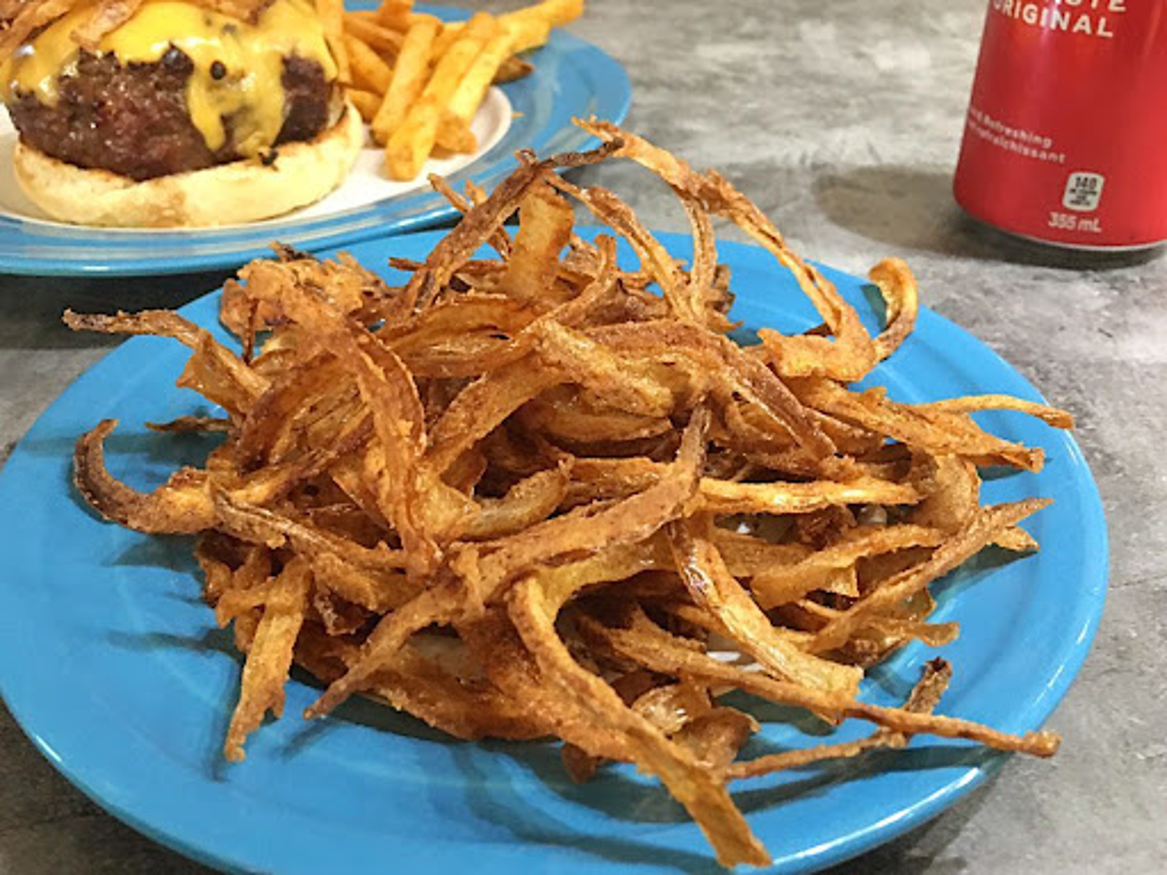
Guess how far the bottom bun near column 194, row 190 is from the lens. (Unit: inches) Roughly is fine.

18

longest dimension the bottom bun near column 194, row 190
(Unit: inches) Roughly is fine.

3

